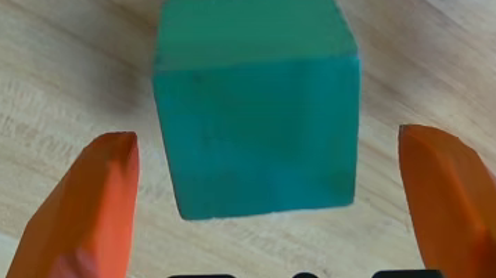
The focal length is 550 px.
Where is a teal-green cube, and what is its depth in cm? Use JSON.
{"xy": [257, 65], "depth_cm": 10.4}
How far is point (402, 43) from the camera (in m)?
0.148
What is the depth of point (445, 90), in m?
0.157
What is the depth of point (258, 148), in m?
0.115
